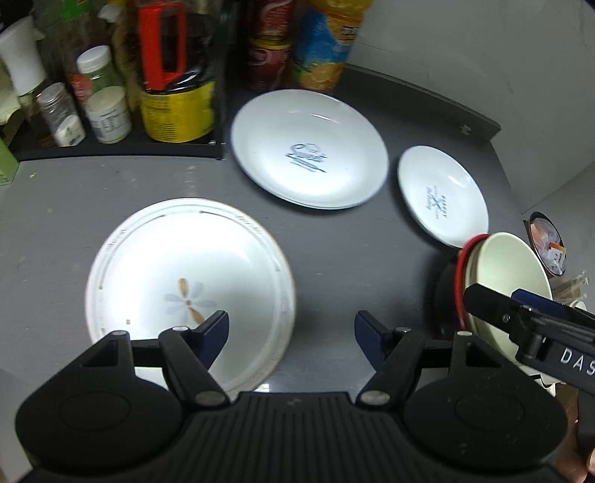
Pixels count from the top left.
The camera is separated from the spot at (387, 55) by 38 cm.
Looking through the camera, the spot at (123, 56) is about 22 cm away.
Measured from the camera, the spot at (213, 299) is 25 cm away.
